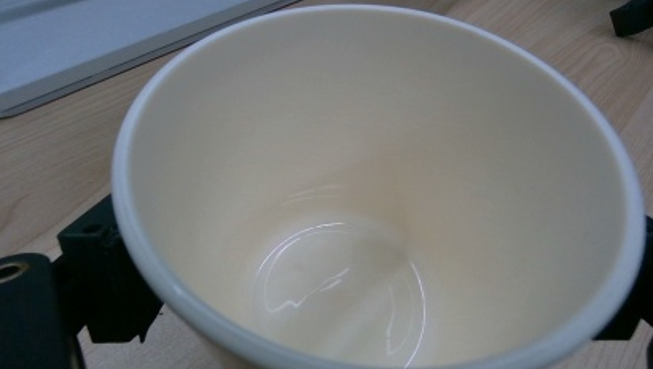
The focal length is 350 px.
pixel (x=54, y=75) or pixel (x=609, y=66) in front	pixel (x=54, y=75)
more remote of pixel (x=360, y=342) and pixel (x=555, y=67)	pixel (x=555, y=67)
farther item, pixel (x=86, y=353) vs pixel (x=59, y=148)	pixel (x=59, y=148)
estimated depth of pixel (x=75, y=72) (cm)	19
